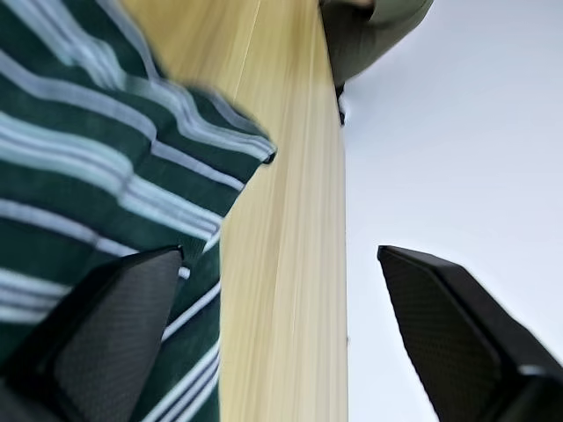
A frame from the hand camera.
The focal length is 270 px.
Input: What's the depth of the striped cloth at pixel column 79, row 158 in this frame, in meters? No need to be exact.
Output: About 0.10 meters.
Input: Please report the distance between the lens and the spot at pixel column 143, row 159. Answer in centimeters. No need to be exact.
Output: About 14 centimeters.
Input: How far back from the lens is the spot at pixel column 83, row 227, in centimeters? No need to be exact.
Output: About 11 centimeters.
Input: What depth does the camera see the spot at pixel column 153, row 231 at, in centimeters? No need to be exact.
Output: About 13 centimeters.
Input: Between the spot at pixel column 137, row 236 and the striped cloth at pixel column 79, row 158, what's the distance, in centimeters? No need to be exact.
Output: About 4 centimeters.
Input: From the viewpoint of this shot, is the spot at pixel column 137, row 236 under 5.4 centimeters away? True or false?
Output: False.
